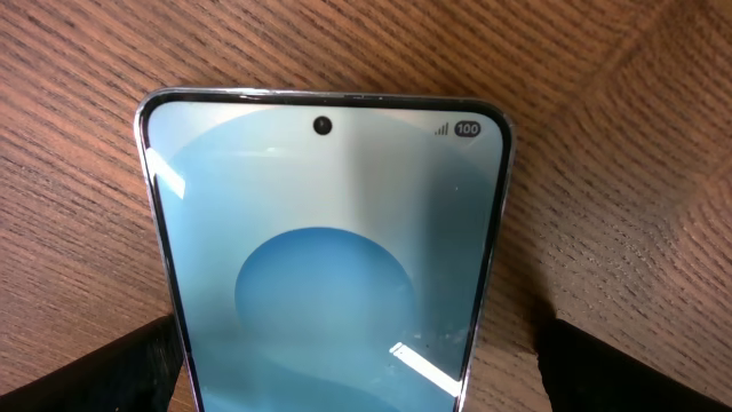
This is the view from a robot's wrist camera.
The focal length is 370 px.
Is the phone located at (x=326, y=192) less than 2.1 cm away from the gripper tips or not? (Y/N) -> N
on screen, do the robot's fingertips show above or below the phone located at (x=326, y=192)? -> below
